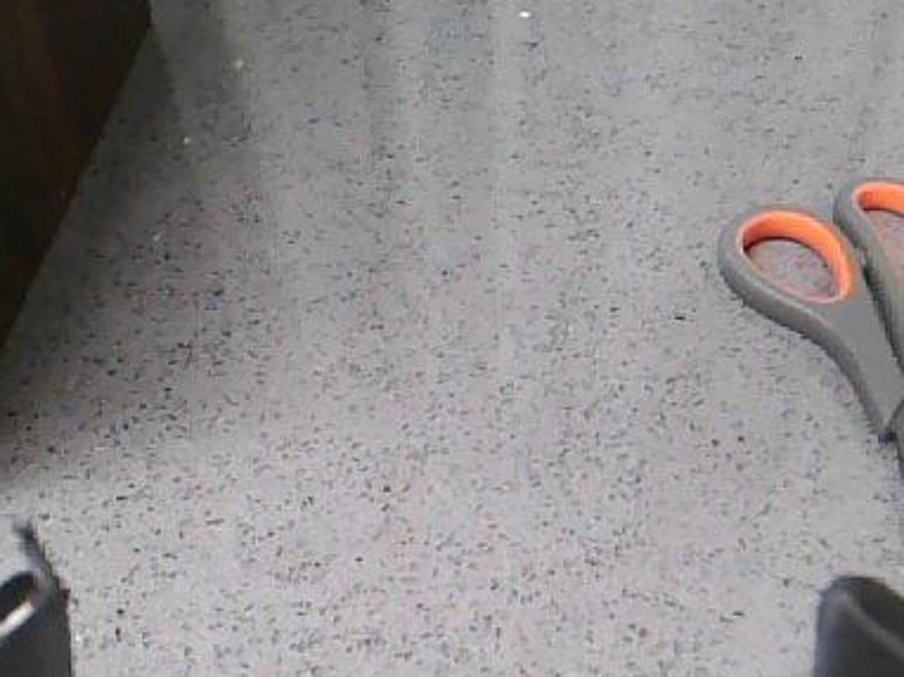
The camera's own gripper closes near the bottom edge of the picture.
Does the scissors lie on the left-hand or right-hand side of the gripper? Answer: right
What's the approach-axis offset to the scissors from the fingertips? Answer: 214 mm
